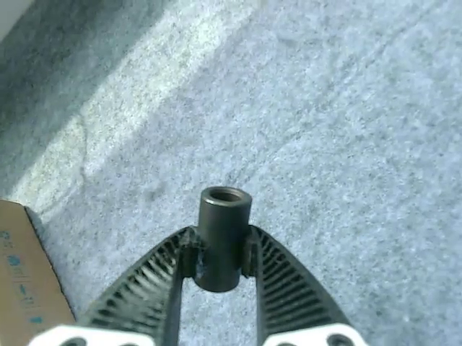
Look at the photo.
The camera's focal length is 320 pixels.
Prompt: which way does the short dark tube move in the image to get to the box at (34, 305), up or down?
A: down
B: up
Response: A

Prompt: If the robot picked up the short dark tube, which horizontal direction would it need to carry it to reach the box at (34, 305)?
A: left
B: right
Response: A

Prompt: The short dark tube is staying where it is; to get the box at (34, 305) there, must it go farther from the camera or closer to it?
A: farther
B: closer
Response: B

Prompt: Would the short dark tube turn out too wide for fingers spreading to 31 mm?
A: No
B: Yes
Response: A

